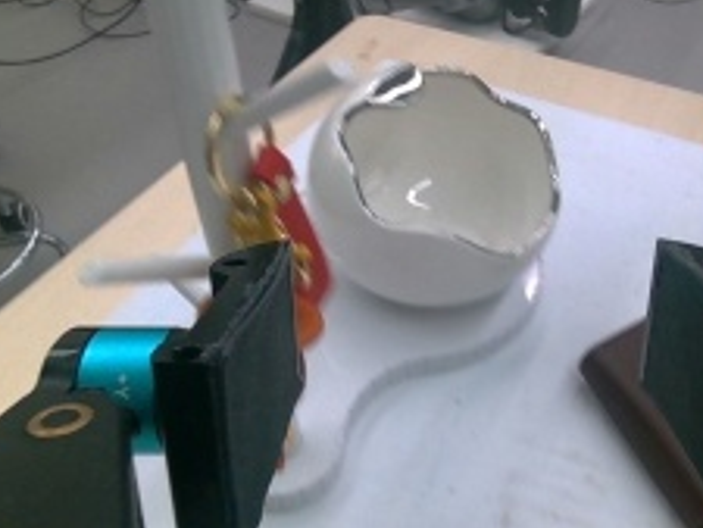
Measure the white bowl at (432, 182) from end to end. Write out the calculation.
Real size ≈ 13.3 cm
Endpoints: (310, 185), (557, 185)
Size in the image = 557 - 310 = 247 px
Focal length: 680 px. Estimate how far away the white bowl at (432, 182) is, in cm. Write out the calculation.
Depth = focal length * real size / size in the image = 680 * 13.3 / 247 = 36.6 cm
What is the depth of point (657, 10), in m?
2.107
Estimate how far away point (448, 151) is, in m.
0.398
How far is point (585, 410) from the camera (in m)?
0.349
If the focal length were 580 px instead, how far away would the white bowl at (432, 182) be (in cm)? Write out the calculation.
Depth = focal length * real size / size in the image = 580 * 13.3 / 247 = 31.2 cm
